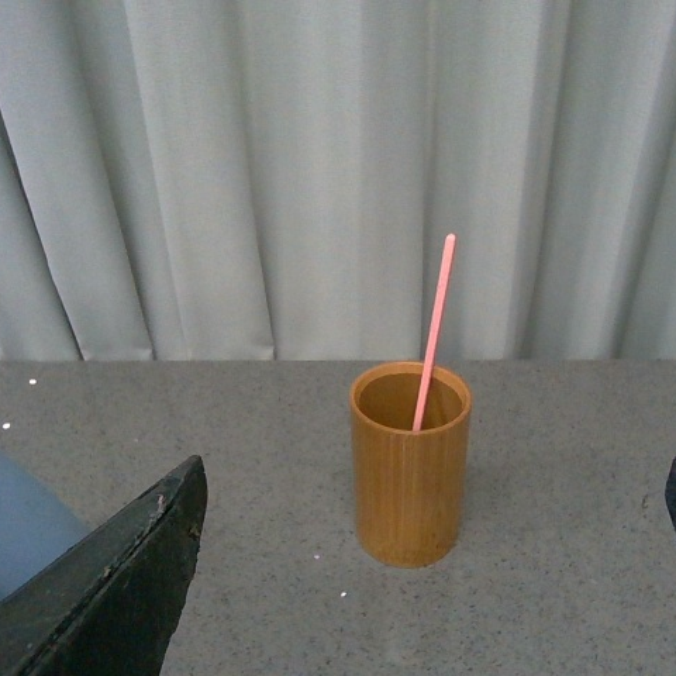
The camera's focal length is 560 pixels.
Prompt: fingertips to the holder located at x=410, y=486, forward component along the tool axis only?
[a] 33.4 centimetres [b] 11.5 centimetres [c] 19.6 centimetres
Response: c

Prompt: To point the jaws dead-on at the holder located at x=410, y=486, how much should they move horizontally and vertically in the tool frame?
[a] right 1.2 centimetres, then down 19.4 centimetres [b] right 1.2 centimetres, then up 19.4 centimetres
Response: a

